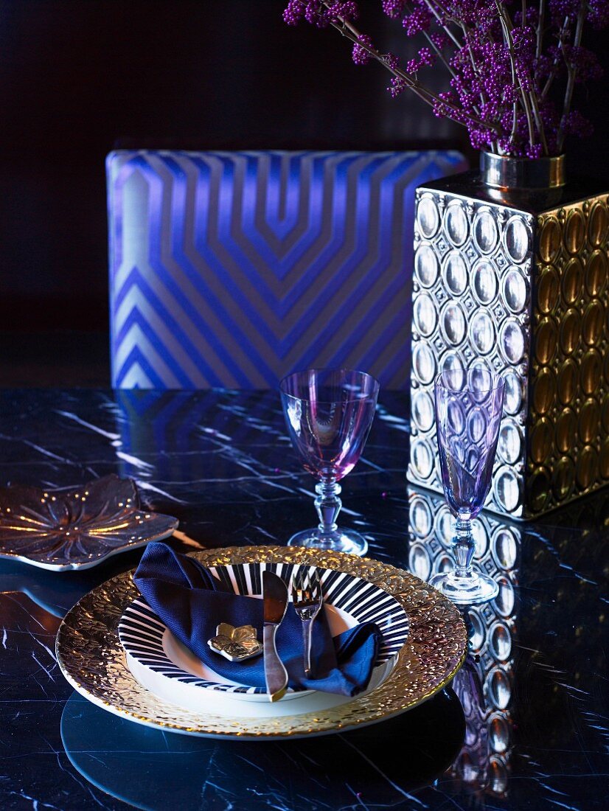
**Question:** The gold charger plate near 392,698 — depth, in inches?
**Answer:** approximately 52in

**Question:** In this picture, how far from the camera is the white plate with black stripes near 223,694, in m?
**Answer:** approximately 1.32m

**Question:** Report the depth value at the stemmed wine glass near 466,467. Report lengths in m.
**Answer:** approximately 1.54m

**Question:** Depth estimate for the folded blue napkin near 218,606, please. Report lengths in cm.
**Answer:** approximately 142cm

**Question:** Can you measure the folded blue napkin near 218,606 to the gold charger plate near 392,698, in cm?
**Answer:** approximately 18cm

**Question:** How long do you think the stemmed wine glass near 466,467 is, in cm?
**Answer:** approximately 21cm

